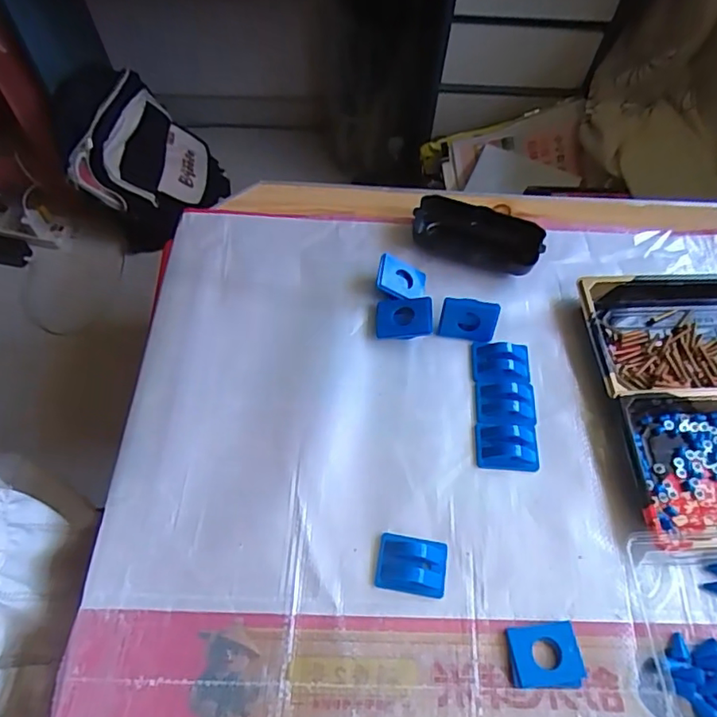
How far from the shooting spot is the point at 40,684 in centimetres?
39.0

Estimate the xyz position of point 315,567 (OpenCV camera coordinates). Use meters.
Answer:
(-0.027, 0.134, 0.357)

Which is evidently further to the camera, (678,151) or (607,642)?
(678,151)

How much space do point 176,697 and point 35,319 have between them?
139.3 centimetres

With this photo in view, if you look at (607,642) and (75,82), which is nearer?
(607,642)

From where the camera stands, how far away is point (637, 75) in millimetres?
1063

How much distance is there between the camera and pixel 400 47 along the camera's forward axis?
117.4 cm

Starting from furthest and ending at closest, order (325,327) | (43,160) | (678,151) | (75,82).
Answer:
(43,160) > (75,82) > (678,151) > (325,327)

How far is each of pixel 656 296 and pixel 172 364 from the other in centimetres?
40.4

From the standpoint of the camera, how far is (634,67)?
3.629ft

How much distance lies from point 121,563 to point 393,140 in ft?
4.21

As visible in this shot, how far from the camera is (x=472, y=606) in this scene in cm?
35.2

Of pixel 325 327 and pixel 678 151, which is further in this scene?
pixel 678 151

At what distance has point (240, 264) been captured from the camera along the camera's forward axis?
1.558 ft

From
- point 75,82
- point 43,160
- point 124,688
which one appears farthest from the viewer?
point 43,160

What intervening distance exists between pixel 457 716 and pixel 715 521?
0.22 meters

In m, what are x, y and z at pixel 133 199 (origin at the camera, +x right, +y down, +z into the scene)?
(-0.555, -0.390, 1.364)

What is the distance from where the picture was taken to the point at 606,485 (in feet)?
1.29

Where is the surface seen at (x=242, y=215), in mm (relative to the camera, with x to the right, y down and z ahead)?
(-106, -130, 504)

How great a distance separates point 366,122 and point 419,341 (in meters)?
1.15

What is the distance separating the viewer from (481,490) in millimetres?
391

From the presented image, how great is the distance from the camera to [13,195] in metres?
1.49

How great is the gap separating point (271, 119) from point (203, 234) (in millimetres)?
1337
